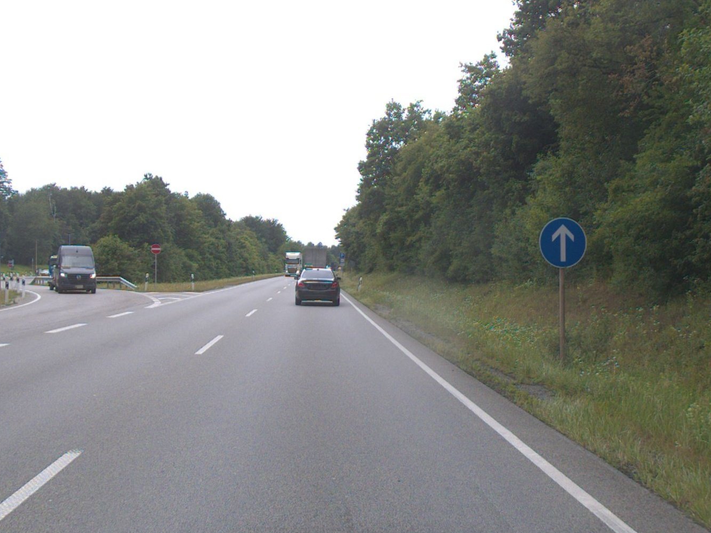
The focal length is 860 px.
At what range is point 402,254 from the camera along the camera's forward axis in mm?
61948

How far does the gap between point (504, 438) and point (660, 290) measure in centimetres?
1086

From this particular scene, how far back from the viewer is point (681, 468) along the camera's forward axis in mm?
6216

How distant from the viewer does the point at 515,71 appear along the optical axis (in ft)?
76.3

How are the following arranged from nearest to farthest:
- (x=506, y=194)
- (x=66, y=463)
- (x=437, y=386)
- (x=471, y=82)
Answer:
(x=66, y=463) → (x=437, y=386) → (x=506, y=194) → (x=471, y=82)

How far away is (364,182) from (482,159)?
1308 inches

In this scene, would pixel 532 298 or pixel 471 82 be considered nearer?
pixel 532 298

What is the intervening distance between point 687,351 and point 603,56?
8.19m

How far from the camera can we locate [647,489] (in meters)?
5.99

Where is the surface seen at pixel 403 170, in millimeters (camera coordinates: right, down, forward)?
(2998, -5789, 54318)

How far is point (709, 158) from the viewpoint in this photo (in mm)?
15150

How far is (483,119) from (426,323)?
15956mm

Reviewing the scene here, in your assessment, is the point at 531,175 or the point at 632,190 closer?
the point at 632,190

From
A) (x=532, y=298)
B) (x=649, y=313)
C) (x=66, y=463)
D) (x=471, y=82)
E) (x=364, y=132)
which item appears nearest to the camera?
(x=66, y=463)

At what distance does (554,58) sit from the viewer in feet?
70.6

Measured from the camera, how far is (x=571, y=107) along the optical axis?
21.8 m

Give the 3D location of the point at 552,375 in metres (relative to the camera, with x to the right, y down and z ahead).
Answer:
(2.70, 1.43, 11.93)

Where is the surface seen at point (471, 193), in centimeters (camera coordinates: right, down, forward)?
(516, -309, 3837)

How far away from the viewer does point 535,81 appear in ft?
72.0

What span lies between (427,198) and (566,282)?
24438mm

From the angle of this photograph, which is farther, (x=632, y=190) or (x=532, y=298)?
(x=532, y=298)

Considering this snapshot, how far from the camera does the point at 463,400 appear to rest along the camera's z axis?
9732mm

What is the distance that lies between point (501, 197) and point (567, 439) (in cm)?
2604
